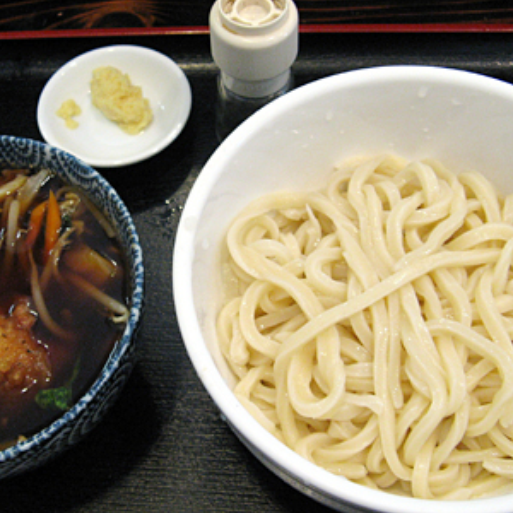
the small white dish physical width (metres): 0.086
